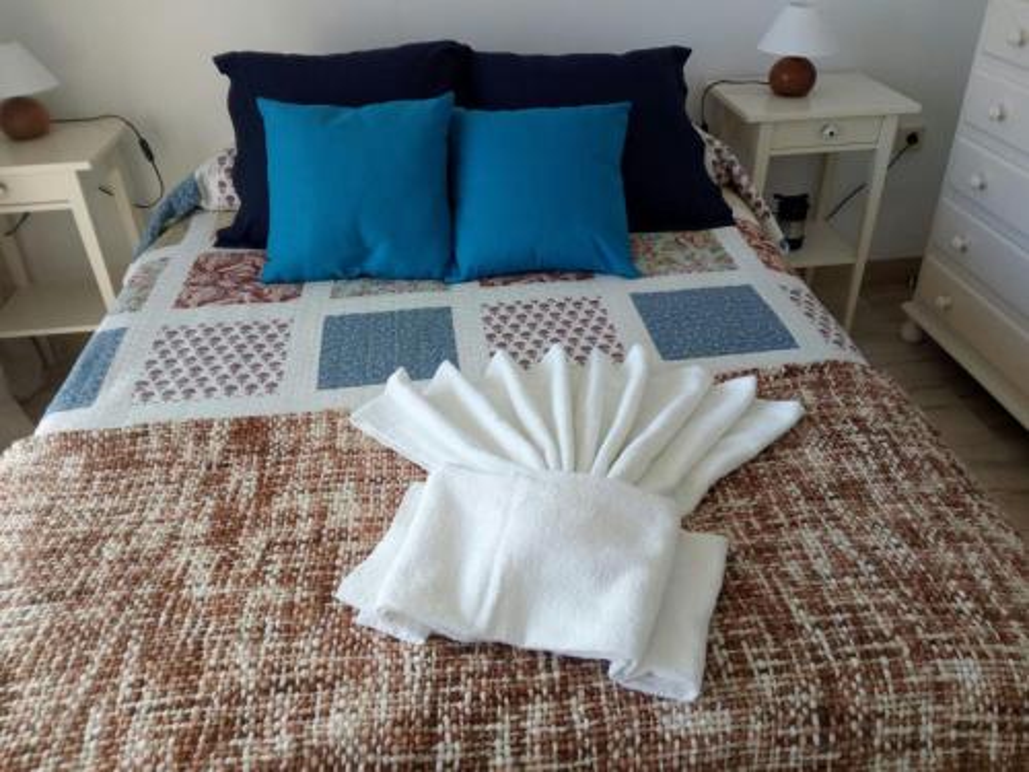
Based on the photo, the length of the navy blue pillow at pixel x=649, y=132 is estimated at 0.68 metres.
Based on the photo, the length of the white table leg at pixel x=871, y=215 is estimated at 0.55 metres.
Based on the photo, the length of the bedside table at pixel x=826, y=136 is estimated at 0.62 metres.
